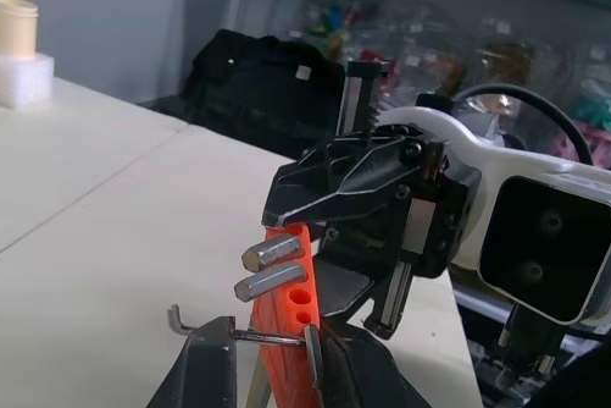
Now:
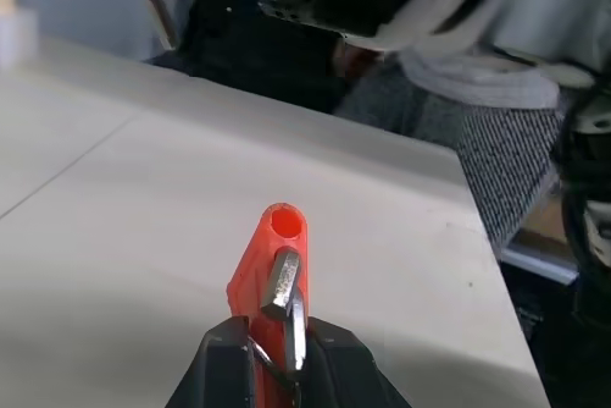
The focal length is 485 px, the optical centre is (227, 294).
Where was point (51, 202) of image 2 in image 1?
[54, 242]
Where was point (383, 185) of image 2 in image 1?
hidden
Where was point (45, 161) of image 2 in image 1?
[52, 202]
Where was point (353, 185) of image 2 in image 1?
hidden
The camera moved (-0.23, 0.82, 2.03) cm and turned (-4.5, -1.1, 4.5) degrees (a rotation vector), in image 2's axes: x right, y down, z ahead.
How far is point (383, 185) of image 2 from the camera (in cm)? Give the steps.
In image 1: hidden, so can't triangulate
Depth ≈ 51.9 cm
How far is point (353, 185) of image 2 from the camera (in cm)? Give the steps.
In image 1: hidden, so can't triangulate
Depth ≈ 49.1 cm
